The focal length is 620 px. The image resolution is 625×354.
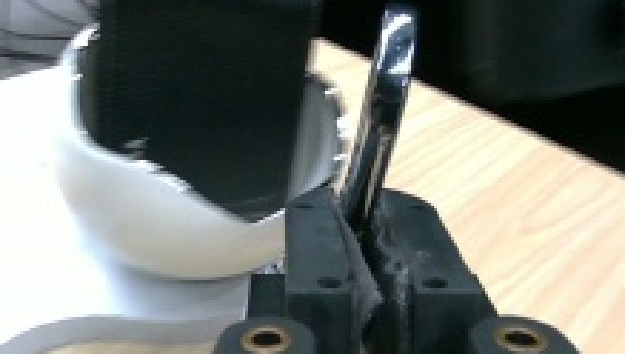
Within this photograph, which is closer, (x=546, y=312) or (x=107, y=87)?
(x=107, y=87)

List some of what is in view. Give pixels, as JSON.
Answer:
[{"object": "small metal ring", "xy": [380, 127]}]

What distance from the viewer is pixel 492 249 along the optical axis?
0.360 metres

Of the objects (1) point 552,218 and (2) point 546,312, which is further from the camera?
(1) point 552,218

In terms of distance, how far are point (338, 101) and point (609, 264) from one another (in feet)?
0.640

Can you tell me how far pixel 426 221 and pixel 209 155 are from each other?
190mm

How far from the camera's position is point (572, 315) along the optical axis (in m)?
0.323

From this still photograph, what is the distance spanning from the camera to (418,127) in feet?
1.535

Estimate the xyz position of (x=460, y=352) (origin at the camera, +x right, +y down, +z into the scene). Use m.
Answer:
(0.019, 0.023, 0.079)

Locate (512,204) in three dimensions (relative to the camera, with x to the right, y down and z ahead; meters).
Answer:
(0.129, 0.018, 0.400)

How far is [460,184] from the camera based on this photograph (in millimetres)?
411

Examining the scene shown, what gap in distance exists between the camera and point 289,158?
0.300 meters

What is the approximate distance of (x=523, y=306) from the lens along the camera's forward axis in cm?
32.3

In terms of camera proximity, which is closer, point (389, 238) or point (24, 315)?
point (389, 238)

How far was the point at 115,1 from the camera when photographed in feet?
0.766

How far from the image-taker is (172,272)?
0.856 feet

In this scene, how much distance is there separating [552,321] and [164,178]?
0.214 metres

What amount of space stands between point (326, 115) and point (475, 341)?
23.2cm
